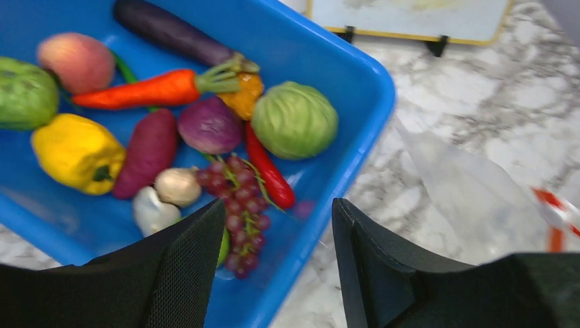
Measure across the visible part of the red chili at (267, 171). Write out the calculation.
Physical size ≈ 10.1 cm
Opposite edges: (246, 139), (290, 207)
Size in pixels = √((290 - 246)² + (207 - 139)²) = 81 px
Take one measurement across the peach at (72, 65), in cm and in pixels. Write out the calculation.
Physical size ≈ 6.2 cm
Opposite edges: (59, 80), (98, 40)
Size in pixels = √((98 - 59)² + (80 - 40)²) = 56 px
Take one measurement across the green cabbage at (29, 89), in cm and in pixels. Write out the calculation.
Physical size ≈ 7.0 cm
Opposite edges: (29, 63), (29, 130)
Size in pixels = 130 - 63 = 67 px
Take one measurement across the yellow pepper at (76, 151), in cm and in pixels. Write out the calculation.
Physical size ≈ 7.2 cm
Opposite edges: (63, 184), (90, 119)
Size in pixels = √((90 - 63)² + (184 - 119)²) = 70 px
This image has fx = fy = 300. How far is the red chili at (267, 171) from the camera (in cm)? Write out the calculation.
Distance = focal length · physical size / size in pixels = 300 · 10.1 / 81 = 37.4 cm
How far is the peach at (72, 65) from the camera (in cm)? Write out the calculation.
Distance = focal length · physical size / size in pixels = 300 · 6.2 / 56 = 33.2 cm
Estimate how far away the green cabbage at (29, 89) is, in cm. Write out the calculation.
Distance = focal length · physical size / size in pixels = 300 · 7.0 / 67 = 31.3 cm
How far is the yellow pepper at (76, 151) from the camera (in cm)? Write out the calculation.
Distance = focal length · physical size / size in pixels = 300 · 7.2 / 70 = 30.9 cm
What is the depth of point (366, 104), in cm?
31.2
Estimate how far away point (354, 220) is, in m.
0.110
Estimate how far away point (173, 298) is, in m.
0.084
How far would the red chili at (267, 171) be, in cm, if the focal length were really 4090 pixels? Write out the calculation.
Distance = focal length · physical size / size in pixels = 4090 · 10.1 / 81 = 510.0 cm
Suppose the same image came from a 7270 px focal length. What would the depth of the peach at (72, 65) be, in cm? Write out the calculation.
Distance = focal length · physical size / size in pixels = 7270 · 6.2 / 56 = 804.9 cm
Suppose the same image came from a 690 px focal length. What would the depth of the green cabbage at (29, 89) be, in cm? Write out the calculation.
Distance = focal length · physical size / size in pixels = 690 · 7.0 / 67 = 72.1 cm
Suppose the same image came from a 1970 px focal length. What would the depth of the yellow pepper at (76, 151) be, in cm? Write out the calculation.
Distance = focal length · physical size / size in pixels = 1970 · 7.2 / 70 = 202.6 cm
